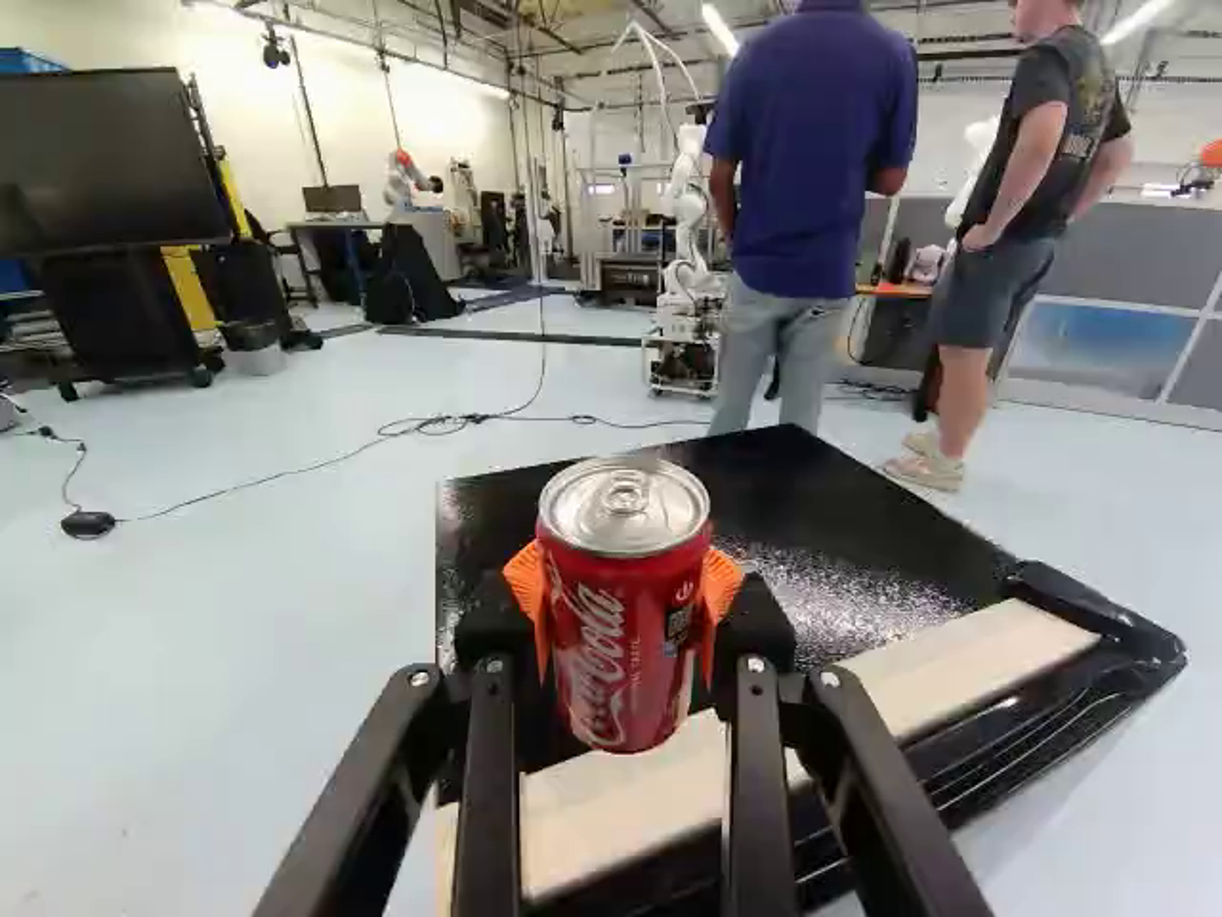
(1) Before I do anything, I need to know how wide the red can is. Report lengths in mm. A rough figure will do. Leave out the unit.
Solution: 49
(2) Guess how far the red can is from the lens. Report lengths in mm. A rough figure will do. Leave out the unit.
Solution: 152
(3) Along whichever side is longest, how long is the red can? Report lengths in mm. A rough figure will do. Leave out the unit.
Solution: 113
